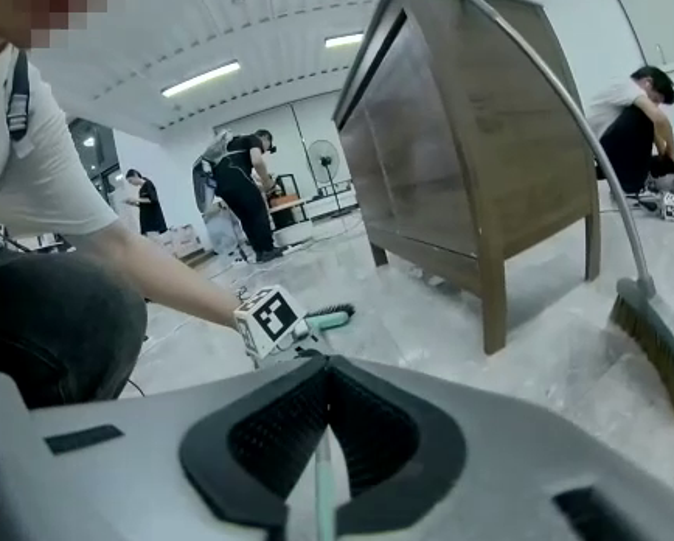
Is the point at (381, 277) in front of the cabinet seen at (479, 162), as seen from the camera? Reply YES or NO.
NO
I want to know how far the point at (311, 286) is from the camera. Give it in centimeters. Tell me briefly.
The range from the camera to the point at (311, 286) is 118.4 cm.
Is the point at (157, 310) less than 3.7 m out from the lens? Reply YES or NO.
YES
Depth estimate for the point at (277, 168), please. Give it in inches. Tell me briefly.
From where the picture was taken, the point at (277, 168) is about 180.3 in away.
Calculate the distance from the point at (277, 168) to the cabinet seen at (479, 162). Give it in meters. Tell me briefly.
The Euclidean distance from the point at (277, 168) to the cabinet seen at (479, 162) measures 4.917 m.
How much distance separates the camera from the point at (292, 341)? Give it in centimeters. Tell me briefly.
The distance from the camera to the point at (292, 341) is 34.5 cm.
